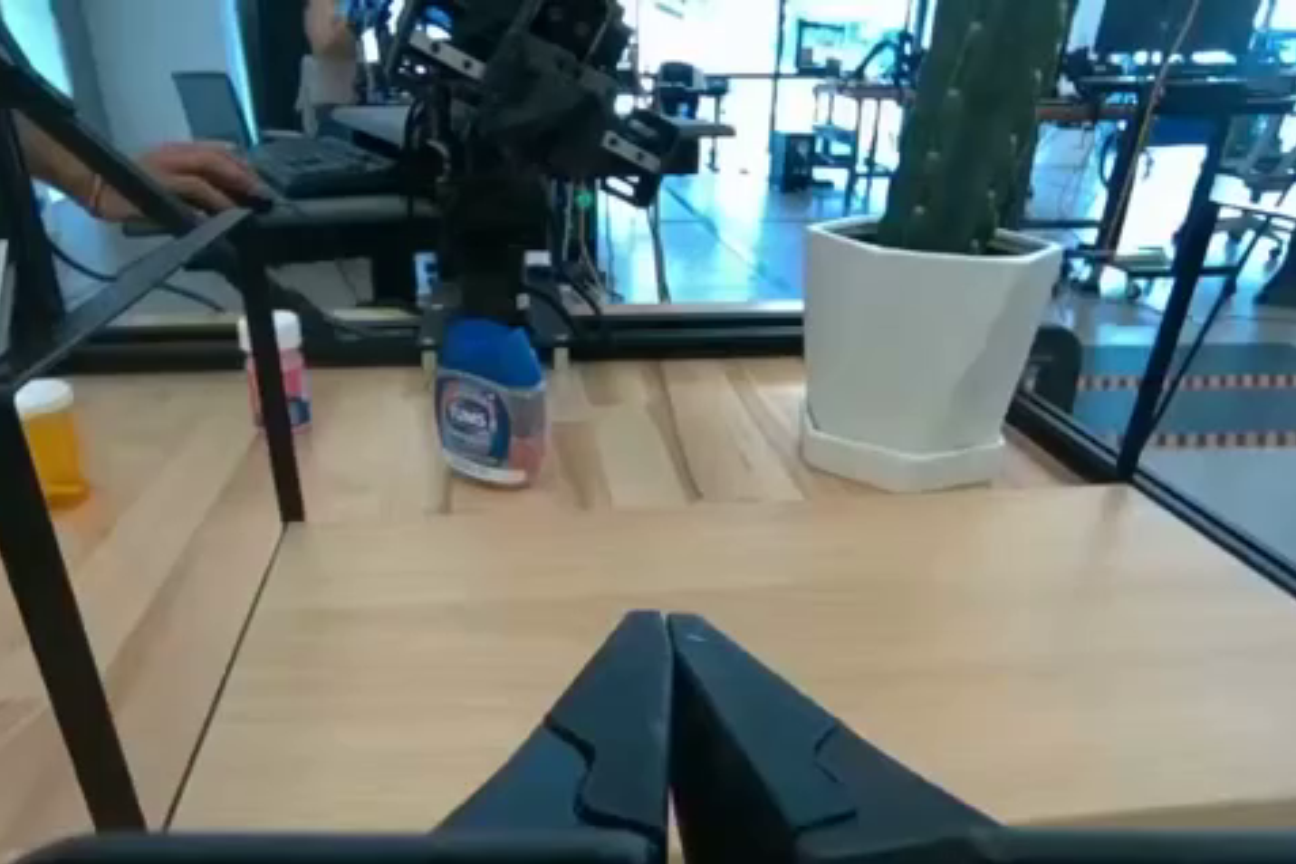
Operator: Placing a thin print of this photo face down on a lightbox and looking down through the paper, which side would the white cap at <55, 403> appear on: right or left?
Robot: right
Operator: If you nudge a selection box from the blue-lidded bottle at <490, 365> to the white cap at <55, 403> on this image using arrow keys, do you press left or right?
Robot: left
